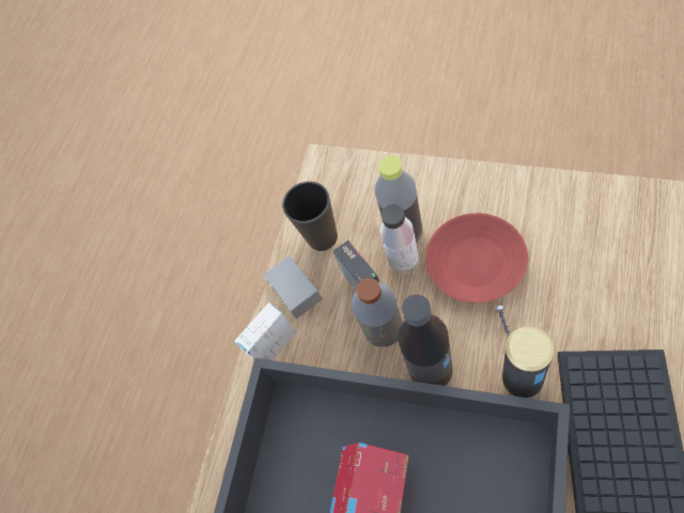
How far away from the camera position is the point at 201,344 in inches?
78.26

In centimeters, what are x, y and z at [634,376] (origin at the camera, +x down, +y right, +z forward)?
(15.2, 36.9, 79.1)

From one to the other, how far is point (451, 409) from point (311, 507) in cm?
22.1

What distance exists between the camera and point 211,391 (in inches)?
75.23

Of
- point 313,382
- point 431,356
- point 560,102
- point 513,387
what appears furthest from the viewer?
point 560,102

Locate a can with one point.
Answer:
(526, 361)

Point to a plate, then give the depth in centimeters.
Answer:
(477,258), 91.9 centimeters

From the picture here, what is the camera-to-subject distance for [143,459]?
6.093 ft

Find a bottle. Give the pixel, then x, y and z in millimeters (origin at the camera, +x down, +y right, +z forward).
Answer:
[399, 241], at (-21, 77, 842)

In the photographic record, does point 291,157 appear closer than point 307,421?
No

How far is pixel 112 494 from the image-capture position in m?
1.828

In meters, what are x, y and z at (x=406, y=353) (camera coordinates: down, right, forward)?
(0.113, 0.076, 0.733)

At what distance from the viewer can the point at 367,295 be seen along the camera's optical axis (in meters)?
0.776

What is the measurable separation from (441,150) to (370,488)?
157.7 centimetres

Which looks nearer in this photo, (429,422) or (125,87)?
(429,422)

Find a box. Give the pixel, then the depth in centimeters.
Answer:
[266,333], 85.5 centimeters

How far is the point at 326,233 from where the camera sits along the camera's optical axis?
93.1 centimetres

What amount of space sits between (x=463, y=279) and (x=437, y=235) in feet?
0.249

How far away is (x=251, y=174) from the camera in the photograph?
2250mm

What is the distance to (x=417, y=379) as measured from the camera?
817 millimetres

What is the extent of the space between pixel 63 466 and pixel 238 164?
1.146m
